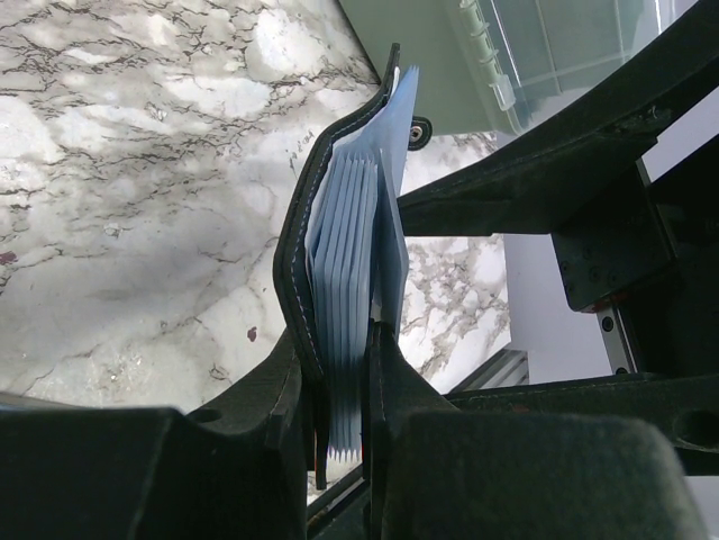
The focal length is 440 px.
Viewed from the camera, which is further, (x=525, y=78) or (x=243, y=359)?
(x=525, y=78)

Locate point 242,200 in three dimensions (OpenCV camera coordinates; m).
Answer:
(-0.077, -0.048, 0.281)

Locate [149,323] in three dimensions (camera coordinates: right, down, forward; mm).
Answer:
(-114, 26, 234)

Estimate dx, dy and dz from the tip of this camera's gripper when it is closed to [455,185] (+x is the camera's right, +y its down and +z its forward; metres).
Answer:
(0.040, -0.051, 0.010)

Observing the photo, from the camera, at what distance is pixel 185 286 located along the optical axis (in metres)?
0.251

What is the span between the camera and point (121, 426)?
0.034m

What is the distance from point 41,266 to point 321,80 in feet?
0.768

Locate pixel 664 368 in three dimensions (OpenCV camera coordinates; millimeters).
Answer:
(103, 32, 149)

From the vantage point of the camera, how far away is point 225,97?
271 mm

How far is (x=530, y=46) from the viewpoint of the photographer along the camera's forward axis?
312mm

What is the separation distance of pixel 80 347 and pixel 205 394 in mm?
75

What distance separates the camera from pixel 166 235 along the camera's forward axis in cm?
24.2

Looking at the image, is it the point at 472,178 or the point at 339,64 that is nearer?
the point at 472,178

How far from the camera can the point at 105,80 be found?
0.216 m

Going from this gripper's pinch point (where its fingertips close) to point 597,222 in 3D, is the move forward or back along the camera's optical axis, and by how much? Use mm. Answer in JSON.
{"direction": "forward", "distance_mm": 20}

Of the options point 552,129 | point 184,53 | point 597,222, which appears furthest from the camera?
point 184,53

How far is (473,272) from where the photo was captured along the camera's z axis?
1.815 ft

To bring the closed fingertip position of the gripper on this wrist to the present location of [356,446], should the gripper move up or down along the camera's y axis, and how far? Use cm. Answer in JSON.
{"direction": "down", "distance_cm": 2.8}

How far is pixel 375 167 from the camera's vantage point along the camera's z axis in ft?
0.415

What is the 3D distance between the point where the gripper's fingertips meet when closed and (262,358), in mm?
160

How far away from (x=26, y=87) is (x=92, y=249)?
0.075 meters

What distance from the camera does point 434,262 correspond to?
475 mm

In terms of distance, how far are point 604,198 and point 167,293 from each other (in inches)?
8.55

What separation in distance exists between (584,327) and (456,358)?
0.750 feet

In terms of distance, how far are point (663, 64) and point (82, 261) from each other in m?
0.243

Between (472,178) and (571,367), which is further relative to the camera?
(571,367)

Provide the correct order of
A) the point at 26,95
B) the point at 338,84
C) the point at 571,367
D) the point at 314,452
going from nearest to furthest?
the point at 314,452 → the point at 26,95 → the point at 338,84 → the point at 571,367
